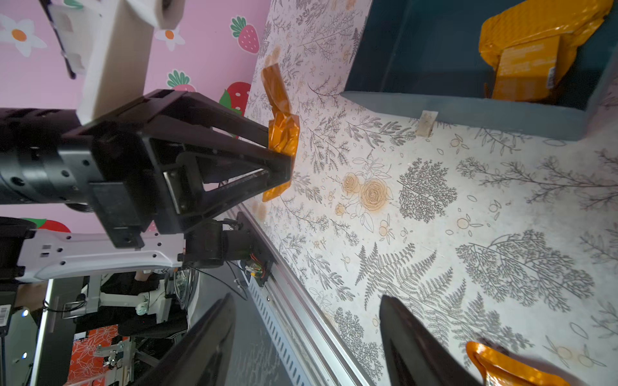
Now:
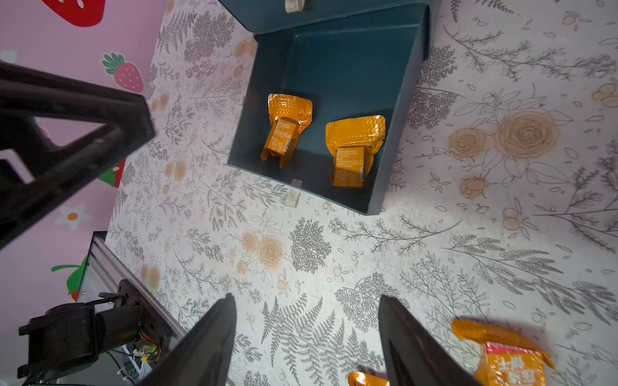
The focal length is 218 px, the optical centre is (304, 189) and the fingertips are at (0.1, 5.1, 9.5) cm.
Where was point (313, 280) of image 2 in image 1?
[426, 230]
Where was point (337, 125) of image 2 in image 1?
[506, 16]
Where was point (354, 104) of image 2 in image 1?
out of view
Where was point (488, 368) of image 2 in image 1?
out of view
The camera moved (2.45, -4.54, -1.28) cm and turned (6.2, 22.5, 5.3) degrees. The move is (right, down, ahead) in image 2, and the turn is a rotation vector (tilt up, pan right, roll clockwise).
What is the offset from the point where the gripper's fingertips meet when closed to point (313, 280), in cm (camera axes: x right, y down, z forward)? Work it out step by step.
In image 1: (426, 230)
Lens distortion: small, but non-square pixels can throw off triangulation
Estimated depth ≈ 26.5 cm
Right of the camera ≈ 1.1 cm
Down from the camera ≈ 10.3 cm
Offset = (right, down, depth) - fingertips = (1.1, 10.3, 26.5) - (0.1, 5.1, 9.5) = (1.0, 5.2, 17.0) cm
Would closing now pinch that exact spot? no
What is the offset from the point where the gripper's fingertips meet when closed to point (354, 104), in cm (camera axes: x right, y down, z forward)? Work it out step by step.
In image 1: out of view, so can't triangulate
Estimated depth ≈ 26.3 cm
Right of the camera ≈ 6.1 cm
Down from the camera ≈ -9.6 cm
Offset = (right, down, depth) - fingertips = (6.1, -9.6, 26.3) - (0.1, 5.1, 9.5) = (6.0, -14.7, 16.8) cm
Would closing now pinch that exact spot? no
